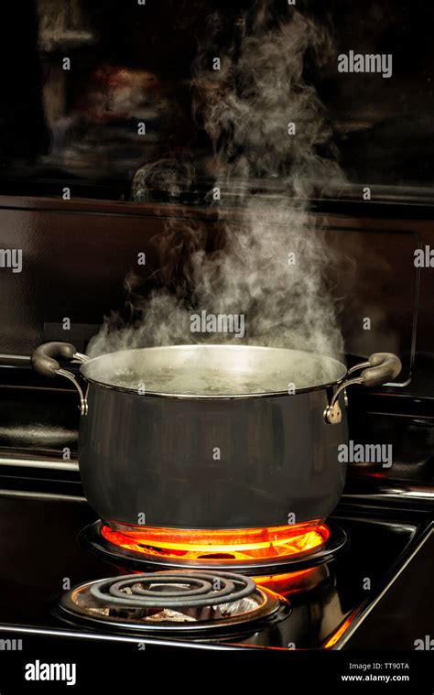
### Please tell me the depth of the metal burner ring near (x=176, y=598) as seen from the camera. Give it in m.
1.49 metres

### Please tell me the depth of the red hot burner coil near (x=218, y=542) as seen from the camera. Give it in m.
1.63 metres

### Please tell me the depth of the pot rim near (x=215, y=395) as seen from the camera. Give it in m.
1.57 metres

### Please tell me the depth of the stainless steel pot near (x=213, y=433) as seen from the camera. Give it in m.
1.58 metres

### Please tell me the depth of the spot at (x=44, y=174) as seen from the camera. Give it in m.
1.86 metres

